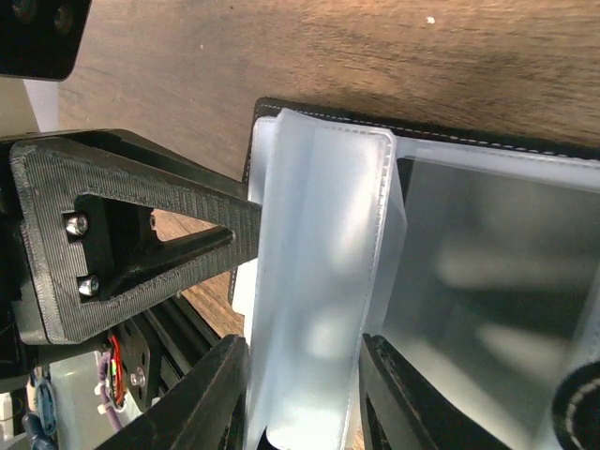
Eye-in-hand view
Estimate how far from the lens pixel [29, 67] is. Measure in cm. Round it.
12

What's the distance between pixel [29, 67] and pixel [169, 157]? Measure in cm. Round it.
5

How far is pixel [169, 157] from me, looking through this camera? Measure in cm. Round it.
15

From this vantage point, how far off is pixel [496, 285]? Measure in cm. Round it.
10

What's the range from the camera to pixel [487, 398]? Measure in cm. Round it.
10

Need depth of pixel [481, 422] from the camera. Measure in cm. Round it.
10

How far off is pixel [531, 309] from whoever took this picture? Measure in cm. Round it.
9

